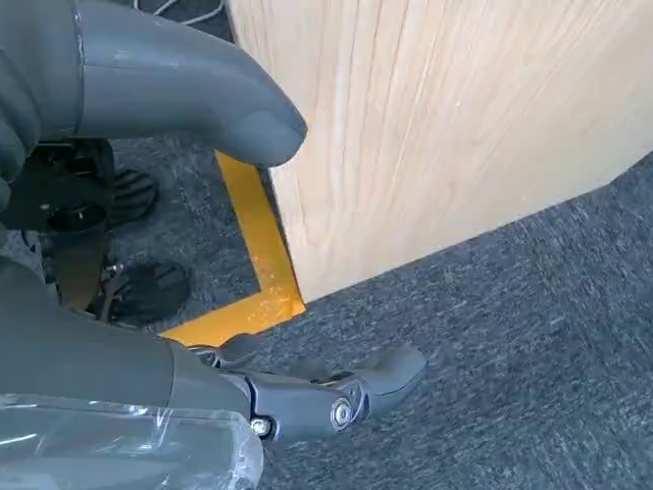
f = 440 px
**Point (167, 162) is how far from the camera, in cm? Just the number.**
82.0

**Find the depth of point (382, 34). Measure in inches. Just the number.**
9.1

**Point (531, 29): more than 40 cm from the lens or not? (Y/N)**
N.

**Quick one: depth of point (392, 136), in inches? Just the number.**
13.2

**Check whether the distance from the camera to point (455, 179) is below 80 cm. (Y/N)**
Y.

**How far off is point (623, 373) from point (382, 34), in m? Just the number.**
0.718

